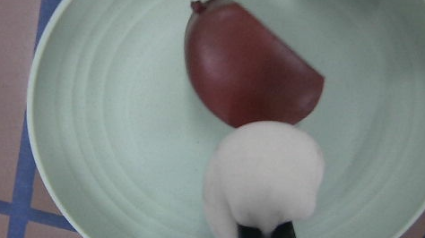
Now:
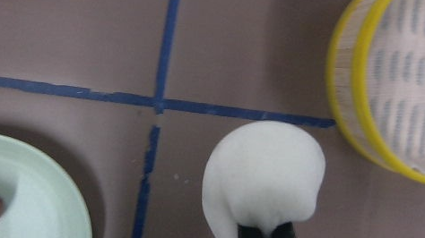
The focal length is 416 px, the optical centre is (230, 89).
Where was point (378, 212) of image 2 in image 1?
out of view
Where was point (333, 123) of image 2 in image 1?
out of view
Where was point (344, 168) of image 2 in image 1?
out of view
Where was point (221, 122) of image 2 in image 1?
out of view
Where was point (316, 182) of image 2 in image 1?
moved
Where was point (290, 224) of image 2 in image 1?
on the gripper
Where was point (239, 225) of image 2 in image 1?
on the gripper
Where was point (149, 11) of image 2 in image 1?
out of view
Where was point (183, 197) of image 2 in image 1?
out of view
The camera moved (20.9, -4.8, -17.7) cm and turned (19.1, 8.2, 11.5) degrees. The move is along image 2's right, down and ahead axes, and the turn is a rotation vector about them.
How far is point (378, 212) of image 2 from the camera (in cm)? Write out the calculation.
Same point in image 1: out of view, so can't triangulate
Depth ≈ 45.2 cm
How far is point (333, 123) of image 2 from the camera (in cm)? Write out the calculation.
Same point in image 1: out of view, so can't triangulate
Depth ≈ 43.5 cm
